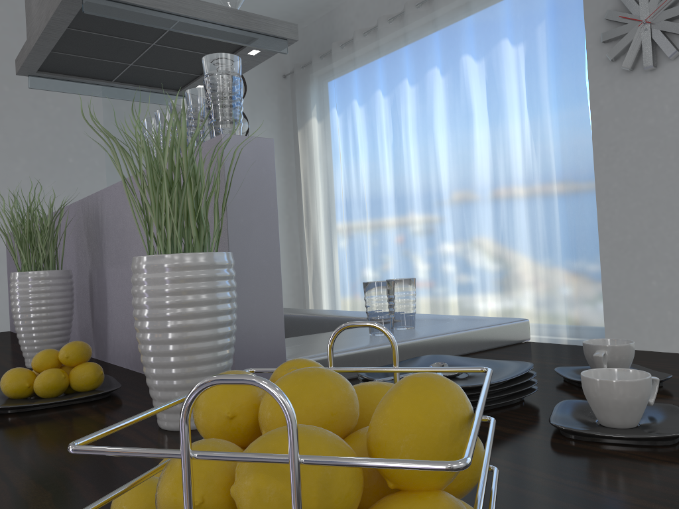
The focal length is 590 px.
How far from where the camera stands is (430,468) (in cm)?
22

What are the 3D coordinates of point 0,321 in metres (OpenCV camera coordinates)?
(-2.15, 0.42, 3.72)

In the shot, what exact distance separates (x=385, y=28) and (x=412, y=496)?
16.5ft

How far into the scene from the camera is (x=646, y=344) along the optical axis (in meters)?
3.26

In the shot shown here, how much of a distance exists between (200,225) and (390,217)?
4.19 m

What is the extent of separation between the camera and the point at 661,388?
0.90 meters

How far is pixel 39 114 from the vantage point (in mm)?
3924

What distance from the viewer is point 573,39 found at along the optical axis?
360 centimetres

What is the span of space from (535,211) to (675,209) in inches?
34.9

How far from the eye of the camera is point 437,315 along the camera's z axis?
1.67 m

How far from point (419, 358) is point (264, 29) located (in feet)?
5.94

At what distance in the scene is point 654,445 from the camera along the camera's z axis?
2.11ft

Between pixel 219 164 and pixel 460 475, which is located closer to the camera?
pixel 460 475

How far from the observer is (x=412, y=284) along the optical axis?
1.38 metres

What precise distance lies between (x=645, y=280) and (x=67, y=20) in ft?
10.1

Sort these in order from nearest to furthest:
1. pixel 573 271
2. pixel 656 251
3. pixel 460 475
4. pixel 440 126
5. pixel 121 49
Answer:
pixel 460 475 < pixel 121 49 < pixel 656 251 < pixel 573 271 < pixel 440 126

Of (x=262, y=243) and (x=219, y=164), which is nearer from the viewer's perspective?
(x=219, y=164)

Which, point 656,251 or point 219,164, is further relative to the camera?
point 656,251

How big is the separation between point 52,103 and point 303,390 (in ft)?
14.0

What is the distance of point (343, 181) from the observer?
5397mm

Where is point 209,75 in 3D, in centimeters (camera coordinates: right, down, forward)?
(-23, -32, 104)

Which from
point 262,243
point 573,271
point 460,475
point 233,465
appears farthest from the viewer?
point 573,271

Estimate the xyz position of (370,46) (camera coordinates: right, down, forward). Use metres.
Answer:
(0.27, -1.82, 5.12)
